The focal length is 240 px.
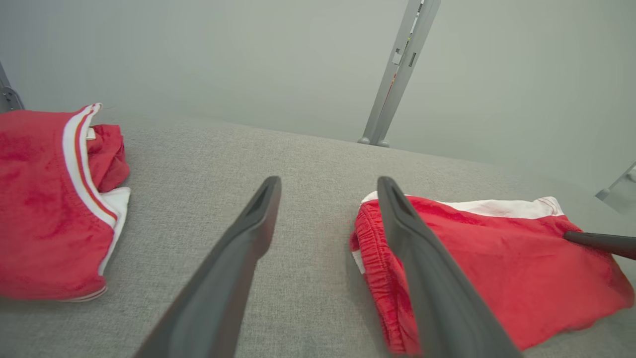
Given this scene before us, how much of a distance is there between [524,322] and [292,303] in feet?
0.664

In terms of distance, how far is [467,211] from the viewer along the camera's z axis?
11.20 inches

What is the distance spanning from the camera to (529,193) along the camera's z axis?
1.355ft

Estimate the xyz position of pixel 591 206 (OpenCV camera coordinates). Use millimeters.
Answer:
(515, 68, 432)

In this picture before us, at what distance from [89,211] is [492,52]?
2.777ft

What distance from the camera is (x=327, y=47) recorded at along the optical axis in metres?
0.598

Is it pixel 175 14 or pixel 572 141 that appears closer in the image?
pixel 175 14

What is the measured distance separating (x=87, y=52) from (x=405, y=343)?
84.5 cm

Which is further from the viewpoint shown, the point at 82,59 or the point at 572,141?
the point at 572,141

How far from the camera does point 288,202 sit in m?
0.266

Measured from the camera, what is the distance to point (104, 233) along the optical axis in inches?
6.92

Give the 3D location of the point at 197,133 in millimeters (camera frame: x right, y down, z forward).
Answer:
(-179, -56, 355)

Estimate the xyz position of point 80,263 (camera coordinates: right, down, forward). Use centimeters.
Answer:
(-15.6, 6.1, 15.0)

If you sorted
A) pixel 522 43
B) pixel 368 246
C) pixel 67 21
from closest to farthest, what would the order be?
1. pixel 368 246
2. pixel 67 21
3. pixel 522 43

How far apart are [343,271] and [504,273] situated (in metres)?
0.159

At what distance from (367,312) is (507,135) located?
2.753ft

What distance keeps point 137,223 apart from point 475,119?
2.792ft

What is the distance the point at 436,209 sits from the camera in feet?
0.867

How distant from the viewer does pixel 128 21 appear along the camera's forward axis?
1.742 ft

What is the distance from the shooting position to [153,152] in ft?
0.963

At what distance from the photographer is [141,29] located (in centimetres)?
54.4

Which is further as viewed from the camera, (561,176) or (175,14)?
(561,176)

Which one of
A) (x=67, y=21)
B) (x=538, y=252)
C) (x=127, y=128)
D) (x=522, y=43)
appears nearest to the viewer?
(x=538, y=252)
